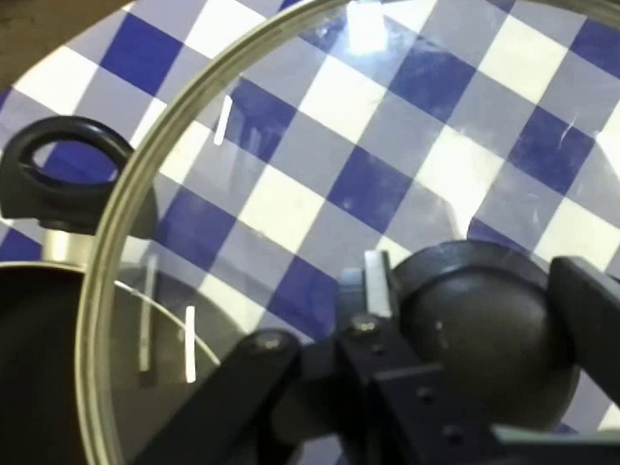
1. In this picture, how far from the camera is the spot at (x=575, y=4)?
205 millimetres
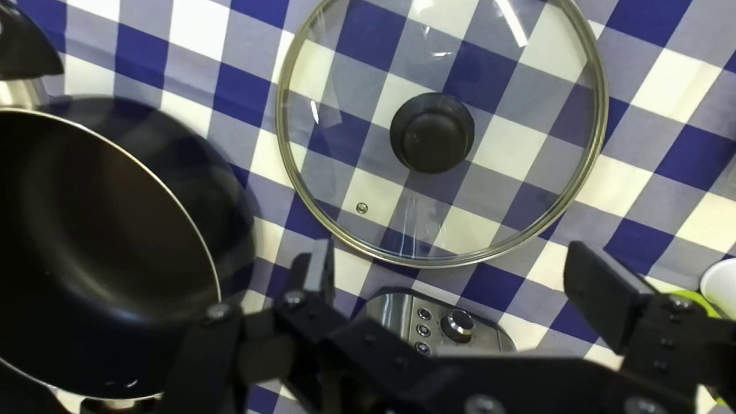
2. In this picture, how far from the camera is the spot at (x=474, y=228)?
362 millimetres
